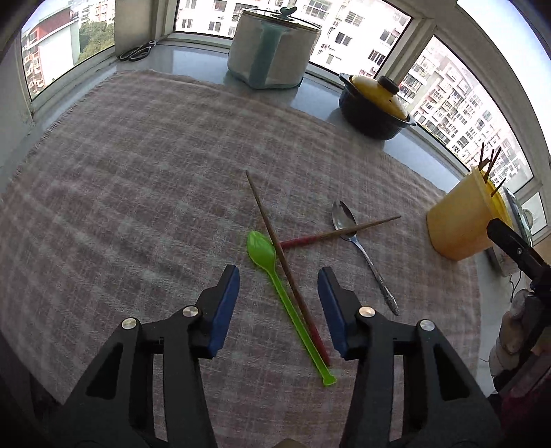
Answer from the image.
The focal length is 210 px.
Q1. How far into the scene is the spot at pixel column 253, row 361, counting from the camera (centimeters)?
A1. approximately 15.2 centimeters

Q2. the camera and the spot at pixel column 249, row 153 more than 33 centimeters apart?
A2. nope

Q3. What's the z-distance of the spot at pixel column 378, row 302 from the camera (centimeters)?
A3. approximately 21.3 centimeters

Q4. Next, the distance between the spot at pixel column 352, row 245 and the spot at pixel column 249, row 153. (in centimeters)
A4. approximately 17.1 centimeters

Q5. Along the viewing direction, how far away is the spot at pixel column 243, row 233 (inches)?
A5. approximately 8.2 inches

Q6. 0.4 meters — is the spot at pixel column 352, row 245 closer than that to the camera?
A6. yep

